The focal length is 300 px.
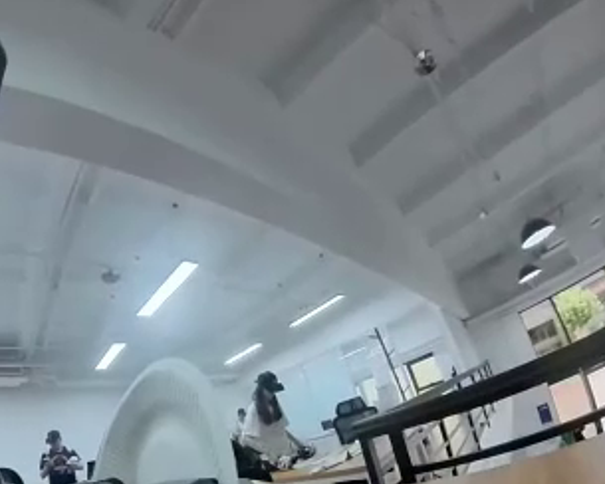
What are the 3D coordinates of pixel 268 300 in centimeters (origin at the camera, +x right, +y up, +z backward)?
(-66.9, -117.5, -604.6)

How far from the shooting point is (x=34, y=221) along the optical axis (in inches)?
91.51

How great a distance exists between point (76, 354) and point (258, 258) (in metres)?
4.101

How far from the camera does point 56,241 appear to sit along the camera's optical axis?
8.464 feet

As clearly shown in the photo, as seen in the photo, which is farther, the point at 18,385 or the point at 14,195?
the point at 18,385

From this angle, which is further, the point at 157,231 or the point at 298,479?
the point at 157,231

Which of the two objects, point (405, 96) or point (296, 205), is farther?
point (405, 96)

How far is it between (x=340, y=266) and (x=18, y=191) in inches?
201.04

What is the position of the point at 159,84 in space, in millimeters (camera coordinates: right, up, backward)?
(-673, 851, -1428)

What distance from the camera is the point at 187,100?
152.3 centimetres

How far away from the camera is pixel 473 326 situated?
23.862ft

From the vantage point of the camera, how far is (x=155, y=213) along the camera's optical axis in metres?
3.292

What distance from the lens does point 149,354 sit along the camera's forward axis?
560.3 centimetres

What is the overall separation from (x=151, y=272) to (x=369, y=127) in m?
3.477

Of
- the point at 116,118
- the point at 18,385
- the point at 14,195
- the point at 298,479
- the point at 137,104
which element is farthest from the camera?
the point at 18,385

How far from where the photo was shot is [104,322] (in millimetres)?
4274

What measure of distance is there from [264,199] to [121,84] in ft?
2.900

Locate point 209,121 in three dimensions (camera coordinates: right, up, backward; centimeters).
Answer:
(-45.4, 64.4, -154.2)

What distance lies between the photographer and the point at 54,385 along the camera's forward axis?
13.134 feet

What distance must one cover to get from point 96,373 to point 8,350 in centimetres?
192.2

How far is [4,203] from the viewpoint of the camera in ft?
6.608

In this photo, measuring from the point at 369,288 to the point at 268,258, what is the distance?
2.393 meters

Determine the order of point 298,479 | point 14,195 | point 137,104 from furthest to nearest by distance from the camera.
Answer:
point 14,195
point 298,479
point 137,104
